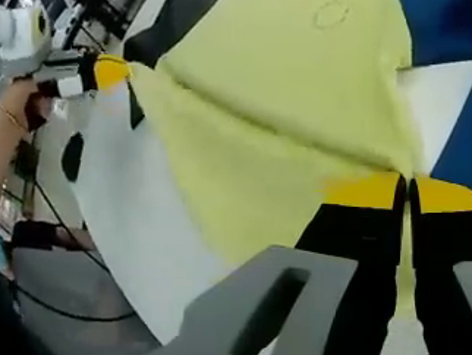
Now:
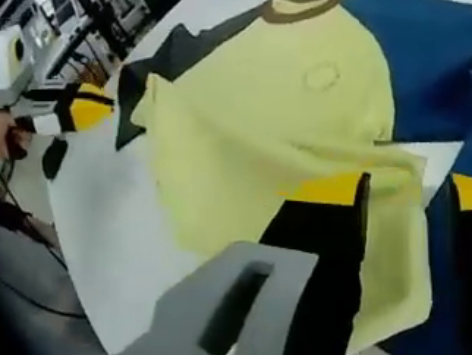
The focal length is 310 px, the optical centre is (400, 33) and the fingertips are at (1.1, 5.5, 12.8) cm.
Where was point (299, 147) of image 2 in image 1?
[317, 93]
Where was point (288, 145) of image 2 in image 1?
[304, 94]
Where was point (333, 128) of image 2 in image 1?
[349, 65]
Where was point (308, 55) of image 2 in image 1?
out of view
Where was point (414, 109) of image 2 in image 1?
[429, 32]
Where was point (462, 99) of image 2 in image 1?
out of view
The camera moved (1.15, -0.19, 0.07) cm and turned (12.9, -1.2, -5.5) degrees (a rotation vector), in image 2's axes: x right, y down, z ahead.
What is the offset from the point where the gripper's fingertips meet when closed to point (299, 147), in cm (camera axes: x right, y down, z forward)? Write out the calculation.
Same point in image 1: (317, 93)
Lens distortion: too large to triangulate
Estimated depth ≈ 18.0 cm
Right of the camera ≈ -6.4 cm
Down from the camera ≈ 7.2 cm
Offset = (right, down, depth) - fingertips = (-6.4, 7.2, 18.0) - (1.1, 5.5, 12.8) = (-7.5, 1.7, 5.2) cm
Would the fingertips close on that exact spot? no
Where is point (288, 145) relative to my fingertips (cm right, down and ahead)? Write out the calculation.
Same point in image 1: (304, 94)
Lens distortion: too large to triangulate
Estimated depth ≈ 18.4 cm
Right of the camera ≈ -7.4 cm
Down from the camera ≈ 7.4 cm
Offset = (right, down, depth) - fingertips = (-7.4, 7.4, 18.4) - (1.1, 5.5, 12.8) = (-8.5, 1.9, 5.6) cm
Would the fingertips close on that exact spot? no
